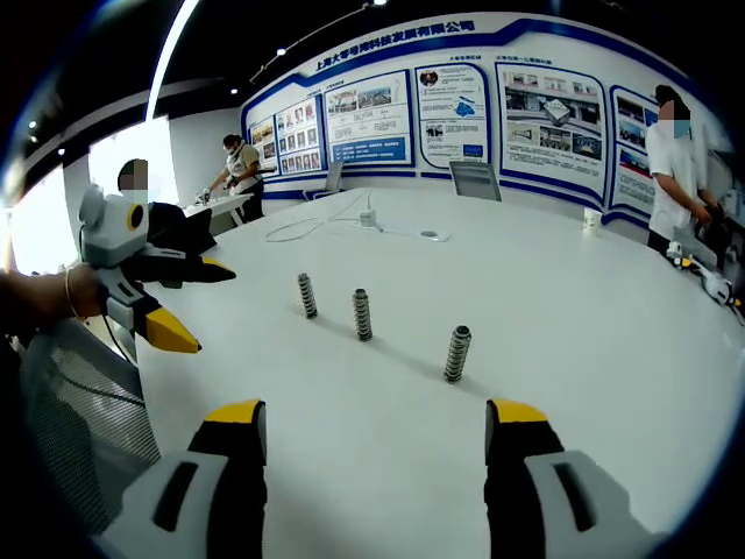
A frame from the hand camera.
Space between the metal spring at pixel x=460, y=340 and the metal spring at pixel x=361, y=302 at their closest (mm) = 89
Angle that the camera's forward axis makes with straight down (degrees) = 61
